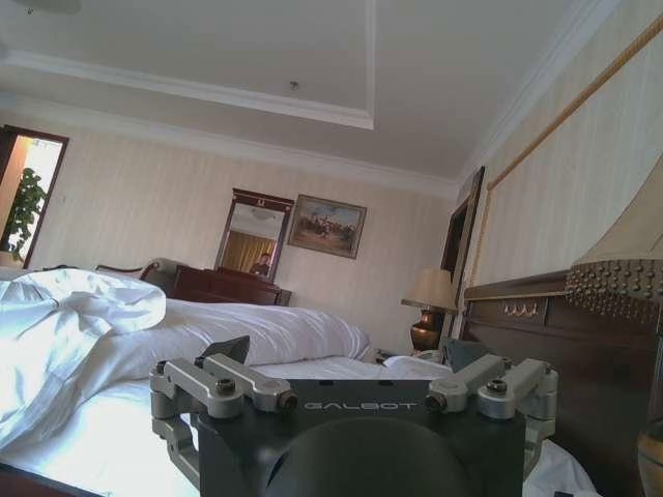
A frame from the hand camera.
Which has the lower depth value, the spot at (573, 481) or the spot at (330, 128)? That's the spot at (573, 481).
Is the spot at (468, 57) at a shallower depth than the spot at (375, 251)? yes
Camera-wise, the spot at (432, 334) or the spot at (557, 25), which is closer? The spot at (557, 25) is closer to the camera.
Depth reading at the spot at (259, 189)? It's roughly 4.76 m from the lens.
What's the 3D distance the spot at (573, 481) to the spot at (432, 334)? Straight line: 2.17 m.
